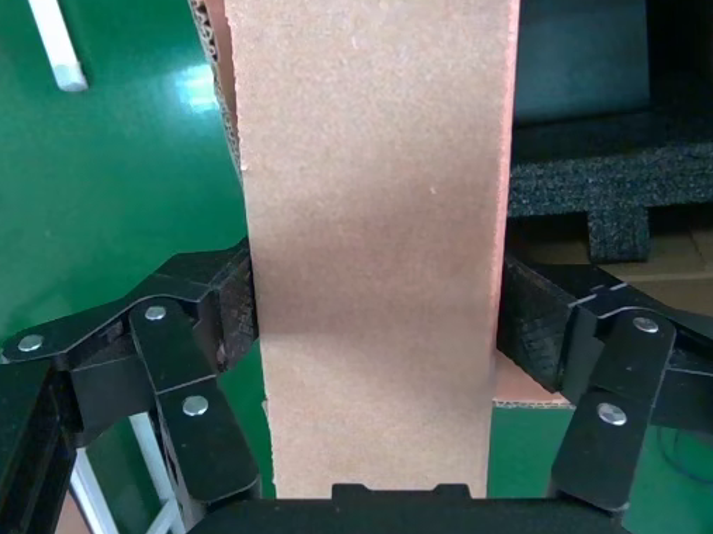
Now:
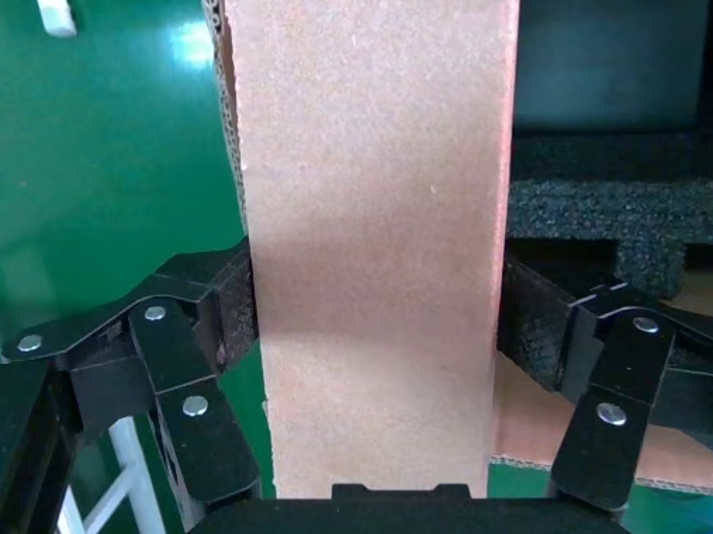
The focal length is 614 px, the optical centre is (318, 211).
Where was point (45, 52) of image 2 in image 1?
[59, 107]
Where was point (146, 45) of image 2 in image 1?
[153, 91]
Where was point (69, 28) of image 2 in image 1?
[80, 83]
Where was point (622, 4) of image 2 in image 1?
[570, 4]
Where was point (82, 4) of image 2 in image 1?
[91, 59]
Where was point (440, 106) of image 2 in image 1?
moved
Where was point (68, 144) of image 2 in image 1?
[86, 192]
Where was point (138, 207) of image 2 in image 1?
[158, 246]
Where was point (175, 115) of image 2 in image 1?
[185, 154]
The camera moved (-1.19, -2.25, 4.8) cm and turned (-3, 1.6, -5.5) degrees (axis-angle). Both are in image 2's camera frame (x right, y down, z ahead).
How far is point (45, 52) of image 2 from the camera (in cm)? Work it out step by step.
Match in image 1: (59, 107)
Lens distortion: small
Without the rotation = (59, 107) rotated by (3, -1.6, 5.5) degrees = (49, 46)
Shift in y = 46 - 52 = -6 px, too small to triangulate
Depth by eye ≈ 134.9 cm
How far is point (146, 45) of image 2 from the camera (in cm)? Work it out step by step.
Match in image 1: (153, 91)
Lens distortion: small
Without the rotation = (153, 91) rotated by (3, -1.6, 5.5) degrees = (146, 40)
Shift in y = 40 - 45 = -5 px, too small to triangulate
Depth by eye ≈ 126.0 cm
